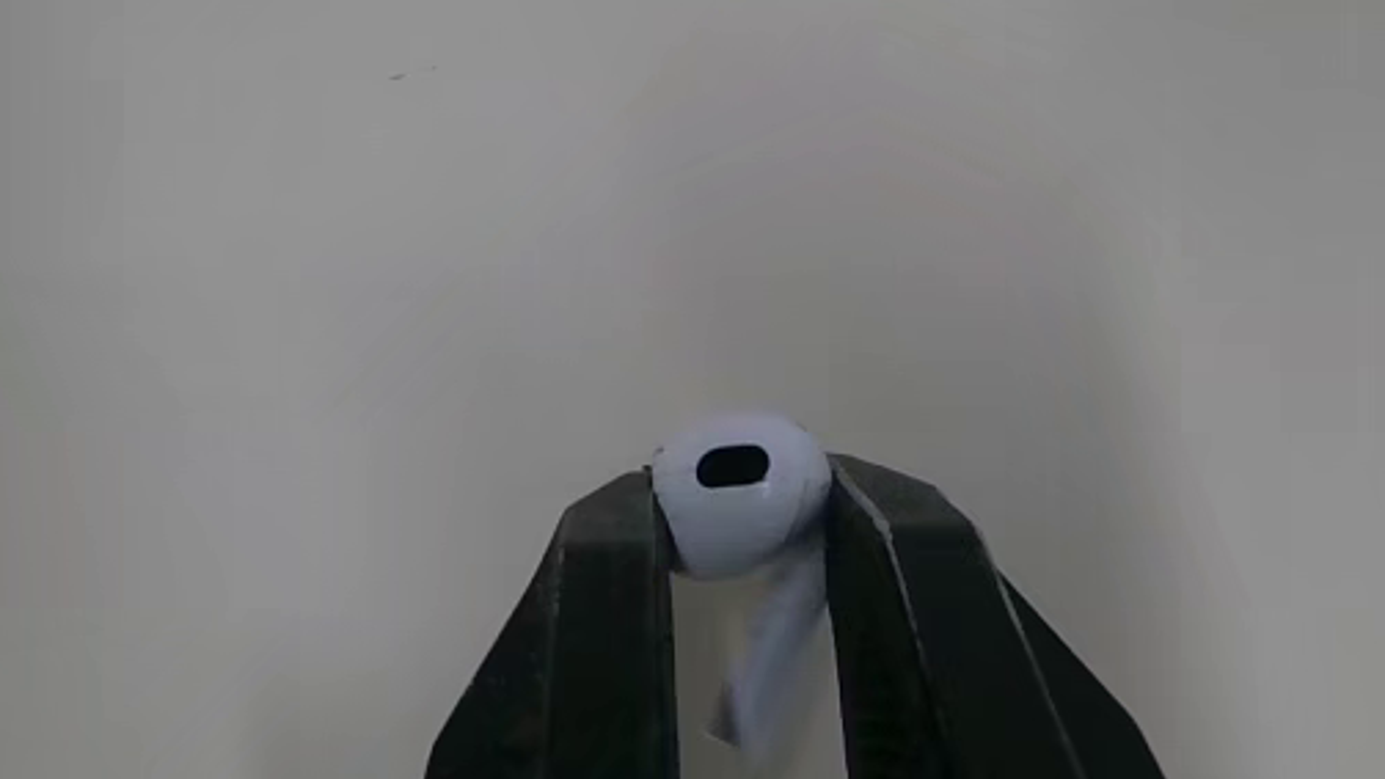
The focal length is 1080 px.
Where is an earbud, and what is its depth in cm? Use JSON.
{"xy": [742, 483], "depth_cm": 9.2}
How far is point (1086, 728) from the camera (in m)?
0.07
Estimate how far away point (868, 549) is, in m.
0.08
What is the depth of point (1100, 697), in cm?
6.7
